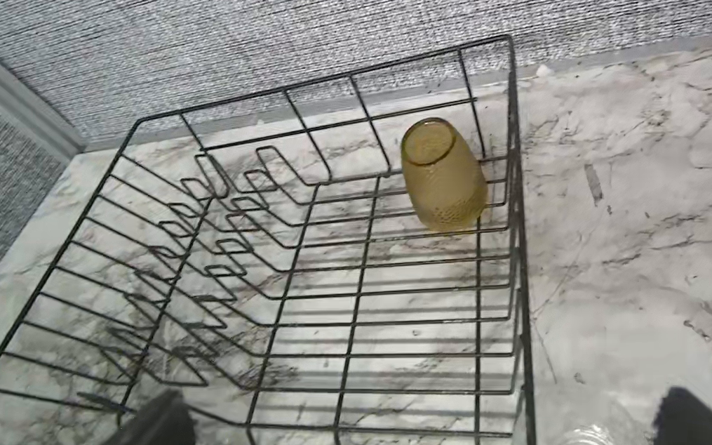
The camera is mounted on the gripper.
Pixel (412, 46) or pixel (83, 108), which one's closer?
pixel (412, 46)
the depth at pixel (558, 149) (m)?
0.447
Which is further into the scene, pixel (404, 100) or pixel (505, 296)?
pixel (404, 100)
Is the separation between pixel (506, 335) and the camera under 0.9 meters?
Yes
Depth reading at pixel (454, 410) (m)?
0.375
